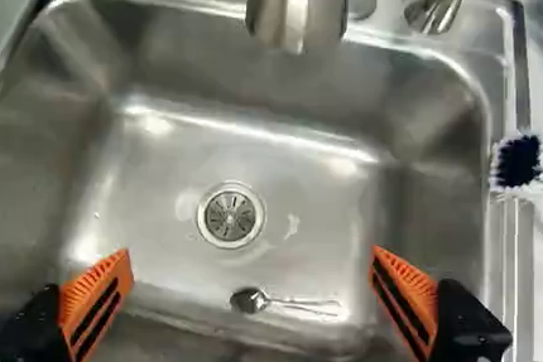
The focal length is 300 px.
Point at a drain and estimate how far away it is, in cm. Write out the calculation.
Position in the image: (231, 211)
Opposite edges: (207, 239), (253, 193)
Apparent size = √((253 - 207)² + (239 - 193)²) = 65 px
Actual size ≈ 10.8 cm
Distance from the camera = focal length · actual size / apparent size = 300 · 10.8 / 65 = 49.8 cm
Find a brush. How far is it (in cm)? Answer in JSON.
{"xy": [532, 164], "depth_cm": 27.0}
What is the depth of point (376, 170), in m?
0.498
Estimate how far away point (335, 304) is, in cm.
45.9
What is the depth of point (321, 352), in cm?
43.8
